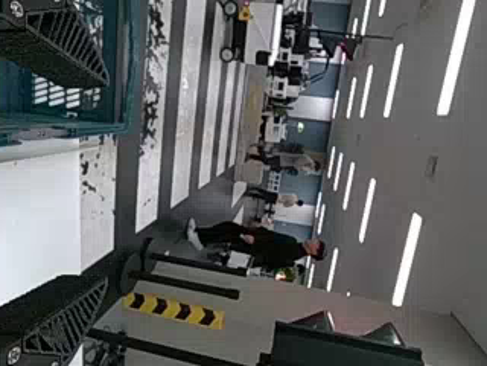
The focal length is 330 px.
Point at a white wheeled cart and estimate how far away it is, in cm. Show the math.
Location: (254, 17)
Opposite edges: (232, 33), (280, 33)
Size in pixels = 280 - 232 = 48 px
Physical size ~ 62.7 cm
Depth = focal length * physical size / size in pixels = 330 * 62.7 / 48 = 431.1 cm
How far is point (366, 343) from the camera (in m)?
1.610
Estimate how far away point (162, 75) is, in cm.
265.7
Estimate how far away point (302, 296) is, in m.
2.969
